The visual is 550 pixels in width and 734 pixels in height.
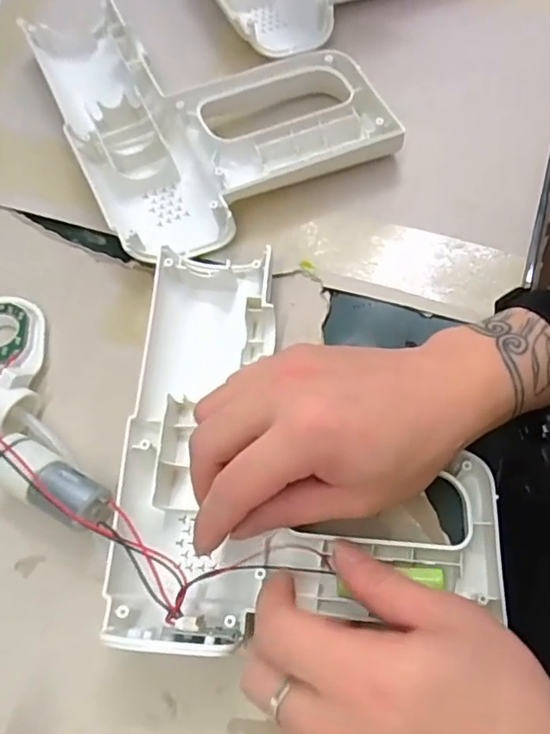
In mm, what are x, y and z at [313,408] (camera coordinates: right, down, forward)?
(18, 16, 226)

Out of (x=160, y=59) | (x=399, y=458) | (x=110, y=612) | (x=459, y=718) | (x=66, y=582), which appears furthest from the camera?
(x=160, y=59)

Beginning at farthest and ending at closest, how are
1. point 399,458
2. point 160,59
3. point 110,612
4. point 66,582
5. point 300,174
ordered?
point 160,59
point 300,174
point 66,582
point 110,612
point 399,458

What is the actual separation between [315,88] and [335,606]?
0.327m

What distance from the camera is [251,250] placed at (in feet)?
1.213

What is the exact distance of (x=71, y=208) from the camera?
400mm

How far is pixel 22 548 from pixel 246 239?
20.9cm

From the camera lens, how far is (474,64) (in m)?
0.412

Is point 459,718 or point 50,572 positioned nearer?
point 459,718

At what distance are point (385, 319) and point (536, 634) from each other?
23.4cm

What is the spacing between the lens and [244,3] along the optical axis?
44.7 cm

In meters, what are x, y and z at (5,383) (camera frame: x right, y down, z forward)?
(-0.133, 0.009, 0.331)

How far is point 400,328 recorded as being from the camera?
1.107ft

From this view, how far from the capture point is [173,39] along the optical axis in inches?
18.58

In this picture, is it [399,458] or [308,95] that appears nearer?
[399,458]

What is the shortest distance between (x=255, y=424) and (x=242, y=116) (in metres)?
0.250

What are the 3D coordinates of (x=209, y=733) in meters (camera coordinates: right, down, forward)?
(-0.027, 0.171, 0.276)

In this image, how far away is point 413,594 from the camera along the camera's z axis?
0.229m

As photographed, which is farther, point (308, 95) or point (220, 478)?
point (308, 95)

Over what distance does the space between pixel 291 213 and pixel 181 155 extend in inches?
3.34

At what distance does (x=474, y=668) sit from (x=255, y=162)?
1.004 ft

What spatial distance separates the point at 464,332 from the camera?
26.9 cm

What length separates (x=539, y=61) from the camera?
15.87 inches
